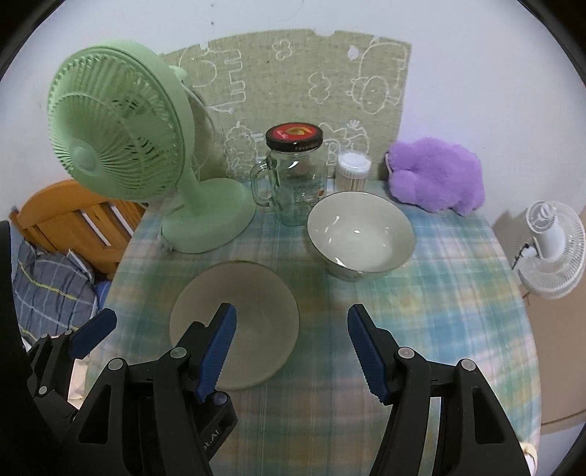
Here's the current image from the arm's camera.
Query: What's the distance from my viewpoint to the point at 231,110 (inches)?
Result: around 12.5 inches
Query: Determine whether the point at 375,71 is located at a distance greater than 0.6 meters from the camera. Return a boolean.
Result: false
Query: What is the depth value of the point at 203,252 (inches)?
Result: around 12.7 inches
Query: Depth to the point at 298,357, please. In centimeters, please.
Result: around 22.7 centimeters
